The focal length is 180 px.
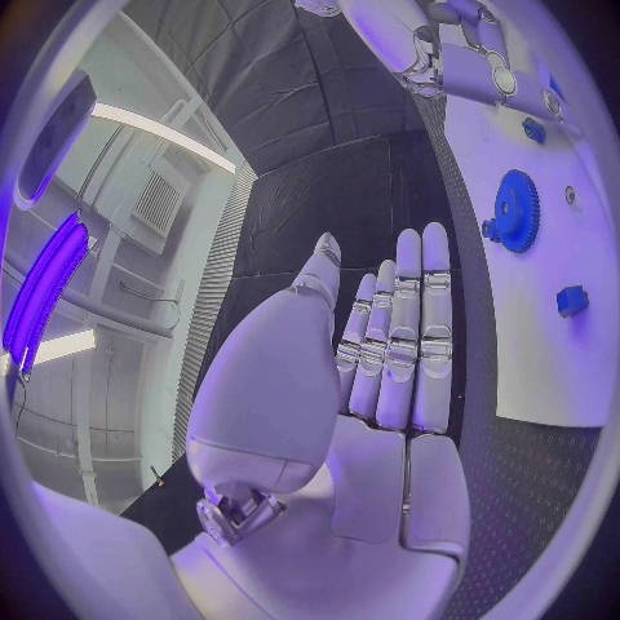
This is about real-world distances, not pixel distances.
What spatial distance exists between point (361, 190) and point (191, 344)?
1.527 m

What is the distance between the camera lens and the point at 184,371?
1237 mm

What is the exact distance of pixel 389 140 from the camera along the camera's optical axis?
0.824 metres

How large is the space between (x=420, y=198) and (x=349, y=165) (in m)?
0.461

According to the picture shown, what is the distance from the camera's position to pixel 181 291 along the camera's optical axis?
1.466 m

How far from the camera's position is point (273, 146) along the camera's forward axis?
1079 millimetres

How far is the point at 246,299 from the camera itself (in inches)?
40.89

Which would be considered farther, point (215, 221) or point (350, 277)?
point (215, 221)

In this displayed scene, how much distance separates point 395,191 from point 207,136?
2693 millimetres

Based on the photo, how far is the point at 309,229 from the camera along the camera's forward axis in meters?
0.935

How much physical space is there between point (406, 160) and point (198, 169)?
2.556 m

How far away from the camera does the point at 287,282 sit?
90.9 cm

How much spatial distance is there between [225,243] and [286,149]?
0.781 metres

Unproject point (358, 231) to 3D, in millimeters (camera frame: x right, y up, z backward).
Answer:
(221, 315, -796)

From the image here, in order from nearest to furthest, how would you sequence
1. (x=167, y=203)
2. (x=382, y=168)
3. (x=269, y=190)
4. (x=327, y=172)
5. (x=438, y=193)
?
(x=438, y=193), (x=382, y=168), (x=327, y=172), (x=269, y=190), (x=167, y=203)

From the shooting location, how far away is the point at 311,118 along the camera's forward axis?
2.815ft

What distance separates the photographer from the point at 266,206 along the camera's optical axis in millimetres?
1170

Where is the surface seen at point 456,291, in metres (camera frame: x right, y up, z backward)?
(0.568, 0.069, -0.552)

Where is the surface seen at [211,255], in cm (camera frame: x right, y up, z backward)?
(-91.0, 41.7, -138.8)

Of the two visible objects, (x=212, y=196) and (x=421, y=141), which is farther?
(x=212, y=196)

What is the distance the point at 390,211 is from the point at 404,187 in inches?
5.78

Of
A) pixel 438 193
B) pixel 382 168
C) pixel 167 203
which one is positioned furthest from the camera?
pixel 167 203

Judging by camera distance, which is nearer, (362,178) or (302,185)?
(362,178)
